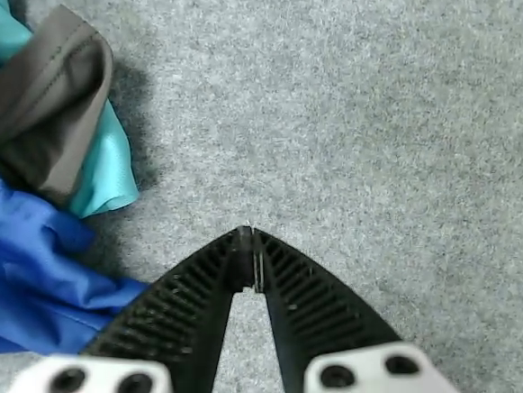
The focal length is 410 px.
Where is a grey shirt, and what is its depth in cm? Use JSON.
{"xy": [45, 104], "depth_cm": 18.2}
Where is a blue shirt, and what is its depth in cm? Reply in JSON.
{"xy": [37, 276], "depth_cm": 17.8}
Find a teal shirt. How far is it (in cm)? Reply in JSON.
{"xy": [108, 168], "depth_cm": 19.4}
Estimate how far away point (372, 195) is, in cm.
21.4
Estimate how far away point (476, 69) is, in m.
0.212
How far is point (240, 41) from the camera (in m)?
0.210
